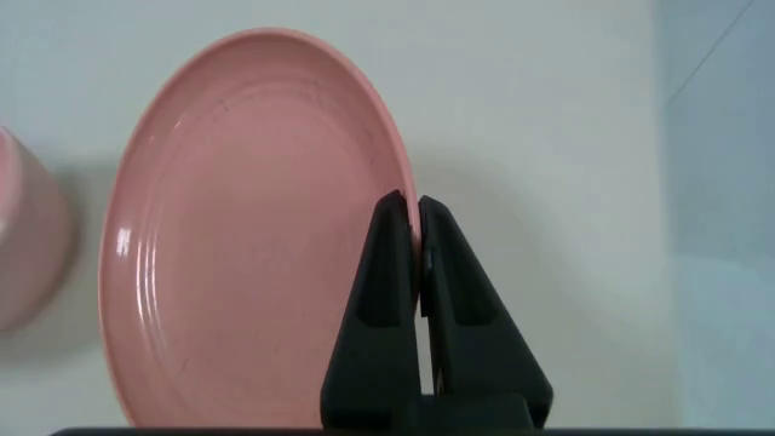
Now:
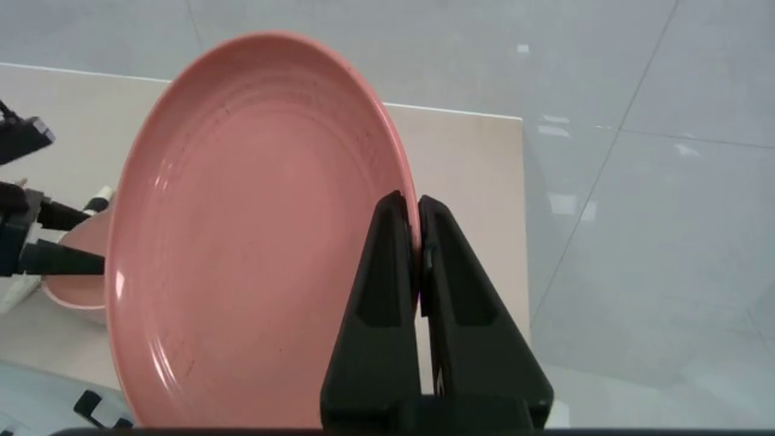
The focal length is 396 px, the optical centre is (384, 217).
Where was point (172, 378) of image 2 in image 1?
moved
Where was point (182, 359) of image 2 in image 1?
moved
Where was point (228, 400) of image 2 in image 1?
moved
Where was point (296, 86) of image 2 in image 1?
moved
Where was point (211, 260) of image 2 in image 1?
moved
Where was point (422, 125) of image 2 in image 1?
out of view
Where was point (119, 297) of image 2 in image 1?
moved
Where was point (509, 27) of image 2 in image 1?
out of view
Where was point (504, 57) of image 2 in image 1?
out of view
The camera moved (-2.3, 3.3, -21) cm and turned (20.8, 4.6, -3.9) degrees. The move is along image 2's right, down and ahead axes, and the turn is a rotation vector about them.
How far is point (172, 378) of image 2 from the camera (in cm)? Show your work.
Match in image 1: it moved, so can't triangulate
Depth ~ 18.6 cm
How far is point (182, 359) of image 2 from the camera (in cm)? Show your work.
Match in image 1: it moved, so can't triangulate
Depth ~ 19.0 cm
